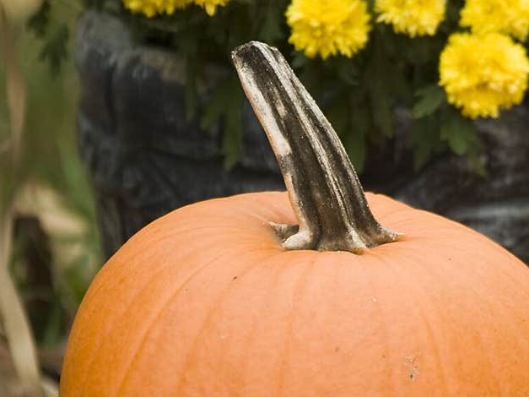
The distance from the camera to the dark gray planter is 114.0 centimeters.
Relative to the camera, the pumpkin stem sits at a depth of 89.4 centimeters.
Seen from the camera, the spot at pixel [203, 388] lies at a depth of 84.3 centimeters.
